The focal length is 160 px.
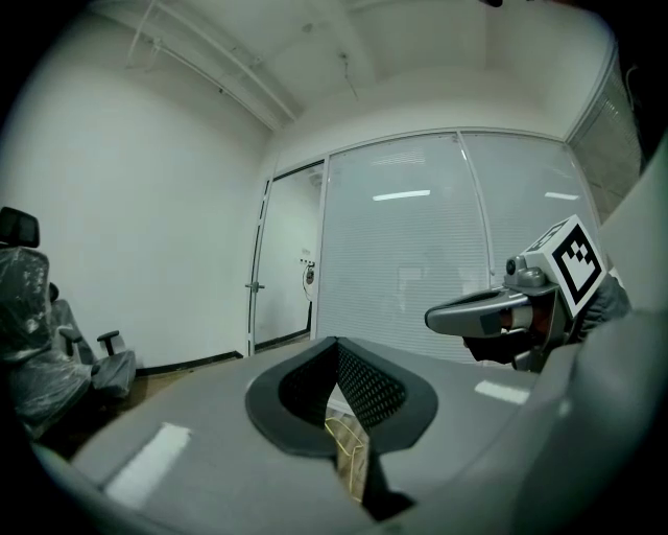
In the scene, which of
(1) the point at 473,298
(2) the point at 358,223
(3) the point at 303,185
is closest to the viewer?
(1) the point at 473,298

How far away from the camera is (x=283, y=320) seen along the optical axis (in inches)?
68.74

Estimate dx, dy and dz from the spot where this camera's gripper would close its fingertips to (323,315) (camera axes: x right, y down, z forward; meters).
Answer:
(-0.098, 0.329, 1.070)

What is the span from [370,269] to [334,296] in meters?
0.331

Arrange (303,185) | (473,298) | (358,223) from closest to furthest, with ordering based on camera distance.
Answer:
(473,298), (358,223), (303,185)

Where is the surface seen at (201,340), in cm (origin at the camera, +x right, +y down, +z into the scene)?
(-132.5, 74.6, 120.8)

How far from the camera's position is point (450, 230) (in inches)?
33.38

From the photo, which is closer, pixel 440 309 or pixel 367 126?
pixel 440 309

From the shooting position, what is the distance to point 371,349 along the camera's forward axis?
0.093 metres

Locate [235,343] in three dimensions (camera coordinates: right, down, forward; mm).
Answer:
(-1148, 900, 1535)

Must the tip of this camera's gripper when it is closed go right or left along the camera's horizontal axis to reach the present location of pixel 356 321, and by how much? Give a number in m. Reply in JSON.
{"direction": "right", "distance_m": 0.143}

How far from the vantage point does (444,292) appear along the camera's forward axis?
83.3 cm

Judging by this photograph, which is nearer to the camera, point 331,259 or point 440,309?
point 440,309

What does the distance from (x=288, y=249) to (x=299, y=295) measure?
1.520 feet

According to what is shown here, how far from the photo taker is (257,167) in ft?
5.930

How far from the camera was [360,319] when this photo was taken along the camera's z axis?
1.043 meters

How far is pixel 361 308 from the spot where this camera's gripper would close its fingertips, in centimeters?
98.7

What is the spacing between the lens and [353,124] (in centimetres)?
125.8

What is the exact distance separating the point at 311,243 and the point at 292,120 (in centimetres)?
195.0

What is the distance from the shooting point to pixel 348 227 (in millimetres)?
1169

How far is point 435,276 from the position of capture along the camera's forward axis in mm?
865

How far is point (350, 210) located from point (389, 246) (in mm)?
421

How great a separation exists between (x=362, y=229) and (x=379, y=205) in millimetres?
215

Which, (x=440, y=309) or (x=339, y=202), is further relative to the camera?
(x=339, y=202)

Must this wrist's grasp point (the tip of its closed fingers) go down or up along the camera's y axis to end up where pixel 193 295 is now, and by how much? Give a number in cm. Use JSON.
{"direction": "down", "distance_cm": 22.9}

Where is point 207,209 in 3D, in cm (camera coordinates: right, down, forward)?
(-130.1, -57.2, 129.9)

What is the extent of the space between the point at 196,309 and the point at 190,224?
0.825 m
